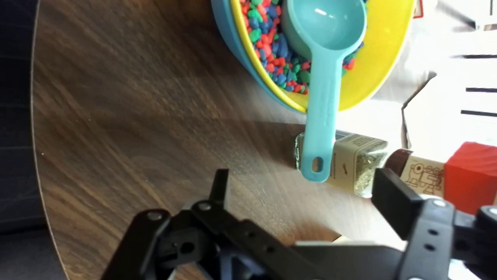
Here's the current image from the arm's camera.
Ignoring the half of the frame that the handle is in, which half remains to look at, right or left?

Left.

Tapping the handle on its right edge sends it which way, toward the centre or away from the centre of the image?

Toward the centre.

